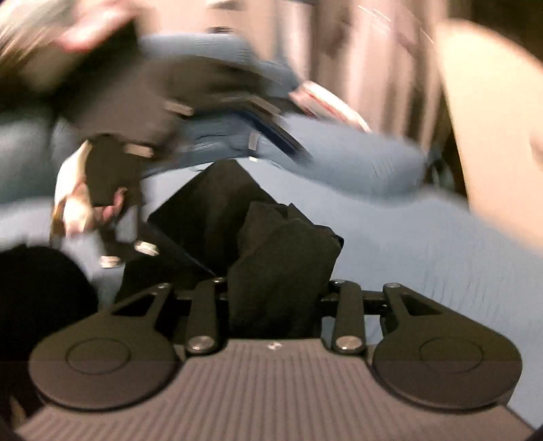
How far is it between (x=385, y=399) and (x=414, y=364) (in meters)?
0.01

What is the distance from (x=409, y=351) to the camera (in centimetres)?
5.4

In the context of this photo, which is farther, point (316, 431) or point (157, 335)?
point (157, 335)

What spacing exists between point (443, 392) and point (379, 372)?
0.02m

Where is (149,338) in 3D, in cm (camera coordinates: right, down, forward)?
(-3.6, 3.2, 5.9)

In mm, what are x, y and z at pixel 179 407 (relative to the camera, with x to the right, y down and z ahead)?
(-21, 38, 39)

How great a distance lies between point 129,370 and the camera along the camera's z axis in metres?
0.05

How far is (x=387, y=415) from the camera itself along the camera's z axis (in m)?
0.04

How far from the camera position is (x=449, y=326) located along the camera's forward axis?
2.38 inches

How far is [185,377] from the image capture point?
0.158 feet

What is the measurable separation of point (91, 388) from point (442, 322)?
97 mm

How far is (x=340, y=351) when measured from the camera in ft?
0.19

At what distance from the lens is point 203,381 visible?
48 mm

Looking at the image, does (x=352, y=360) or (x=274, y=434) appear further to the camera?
(x=352, y=360)

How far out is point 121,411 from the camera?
34 millimetres

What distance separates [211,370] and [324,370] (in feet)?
0.09
